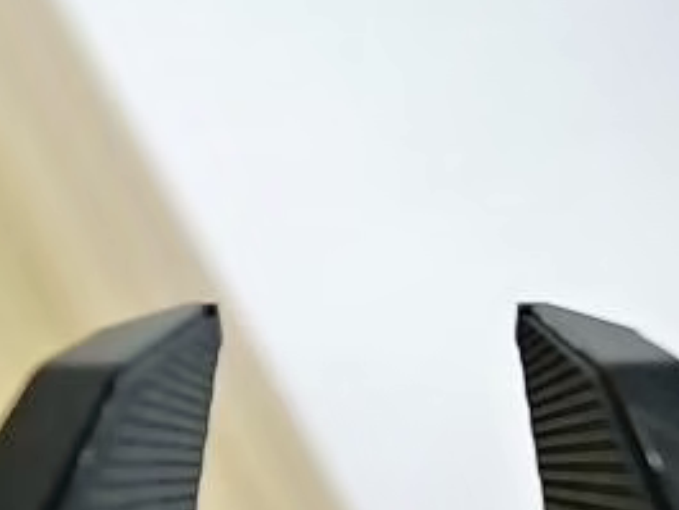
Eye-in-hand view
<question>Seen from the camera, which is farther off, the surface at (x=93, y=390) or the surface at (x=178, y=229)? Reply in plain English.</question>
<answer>The surface at (x=178, y=229) is deeper.</answer>
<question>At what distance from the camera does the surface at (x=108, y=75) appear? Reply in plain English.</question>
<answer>Maybe 0.634 m.</answer>
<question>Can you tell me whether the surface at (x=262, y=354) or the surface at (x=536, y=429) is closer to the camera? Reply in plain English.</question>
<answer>The surface at (x=536, y=429), I think.</answer>
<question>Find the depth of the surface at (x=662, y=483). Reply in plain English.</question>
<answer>Close to 0.064 m.</answer>
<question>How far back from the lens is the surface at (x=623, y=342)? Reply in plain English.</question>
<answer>I'd say 0.082 m.</answer>
